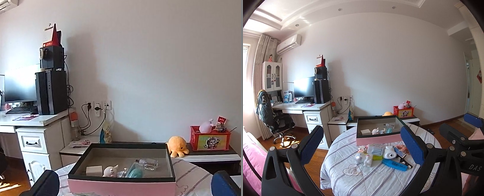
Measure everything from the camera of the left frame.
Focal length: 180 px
If you measured from the camera, would the shallow pink-walled box at (122, 186) or the surface at (19, 136) be closer?
Answer:
The shallow pink-walled box at (122, 186)
Length of the straight line joining the shallow pink-walled box at (122, 186) and the surface at (10, 180)? Measure in m.
Answer:
Roughly 1.83 m
I want to know how far the surface at (195, 7) is from the camera. Measure in m.
Answer:
Roughly 1.45 m
Work out which of the surface at (217, 0) and the surface at (188, 190) is closer to the camera.
Answer:
The surface at (188, 190)
What depth would a depth sensor at the camera report for the surface at (10, 180)? Measure in m.
Answer:
Roughly 1.59 m
Need depth of the surface at (230, 113) from the camera. Measure in m.
Answer:
Roughly 1.46 m
How far is the surface at (235, 82) to the surface at (217, 0)? Measure in m.
Answer:
Roughly 0.82 m
